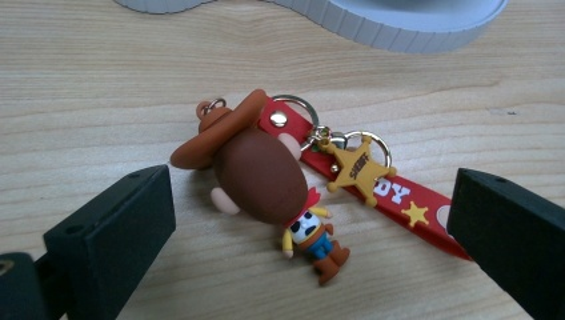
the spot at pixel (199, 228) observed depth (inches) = 4.2
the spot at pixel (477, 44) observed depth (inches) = 7.0
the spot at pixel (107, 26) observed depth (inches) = 5.5
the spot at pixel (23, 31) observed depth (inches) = 5.1
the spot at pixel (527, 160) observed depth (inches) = 5.7
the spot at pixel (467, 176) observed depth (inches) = 3.2
